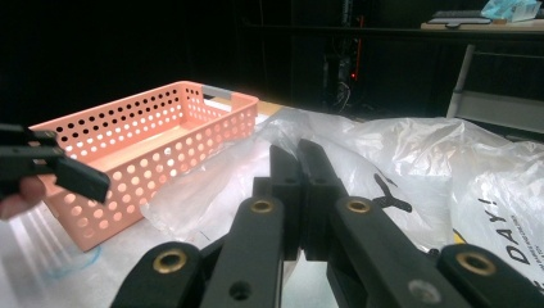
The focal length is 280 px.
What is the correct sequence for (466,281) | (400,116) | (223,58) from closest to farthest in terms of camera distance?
(466,281) → (223,58) → (400,116)

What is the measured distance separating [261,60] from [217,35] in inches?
10.29

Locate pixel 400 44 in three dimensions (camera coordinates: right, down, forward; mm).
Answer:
(798, -675, 1709)

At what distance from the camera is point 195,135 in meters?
0.349

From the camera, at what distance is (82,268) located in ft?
0.899

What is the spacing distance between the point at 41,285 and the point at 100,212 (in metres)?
0.079

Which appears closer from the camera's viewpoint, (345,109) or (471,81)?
(471,81)

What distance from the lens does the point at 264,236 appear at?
61 millimetres

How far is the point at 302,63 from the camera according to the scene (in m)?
1.489

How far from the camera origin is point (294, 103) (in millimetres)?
1536

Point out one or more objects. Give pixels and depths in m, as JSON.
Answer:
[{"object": "pink perforated basket", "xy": [130, 128], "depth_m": 0.482}]

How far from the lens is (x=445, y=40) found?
91.2 cm

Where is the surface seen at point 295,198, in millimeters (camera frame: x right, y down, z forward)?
(7, 13, 81)

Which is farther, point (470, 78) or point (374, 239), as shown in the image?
point (470, 78)

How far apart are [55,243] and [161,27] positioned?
1.127 m

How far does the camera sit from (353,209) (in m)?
0.072

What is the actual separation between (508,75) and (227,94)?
1.503 metres

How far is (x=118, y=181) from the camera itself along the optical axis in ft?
0.944
